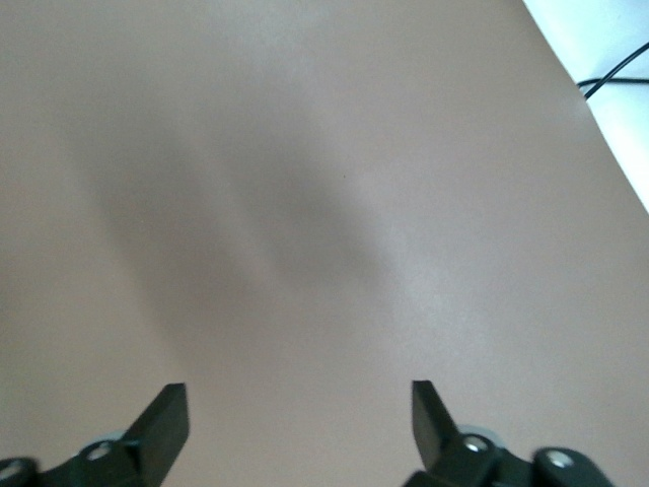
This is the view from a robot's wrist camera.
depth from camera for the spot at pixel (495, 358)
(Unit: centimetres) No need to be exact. It's about 38 centimetres away.
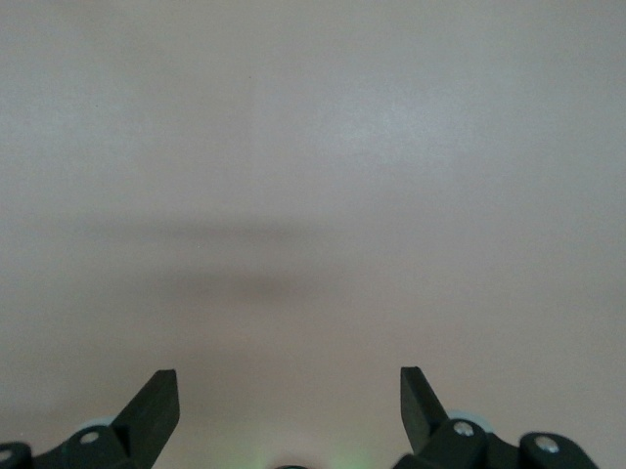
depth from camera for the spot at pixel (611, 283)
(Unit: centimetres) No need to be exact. It's about 60 centimetres away.
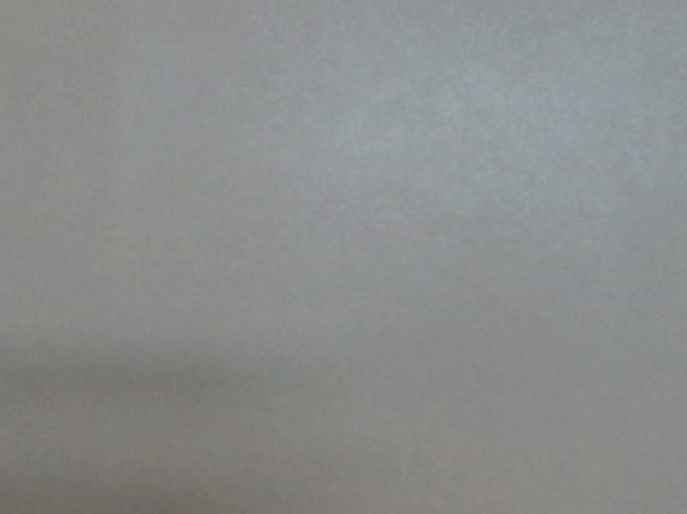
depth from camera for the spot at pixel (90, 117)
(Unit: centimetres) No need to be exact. It's about 59 centimetres away.
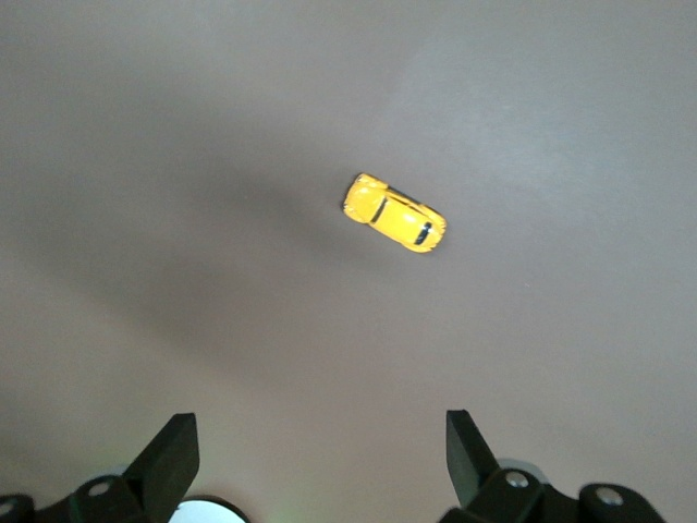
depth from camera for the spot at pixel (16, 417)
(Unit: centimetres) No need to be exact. It's about 58 centimetres away.
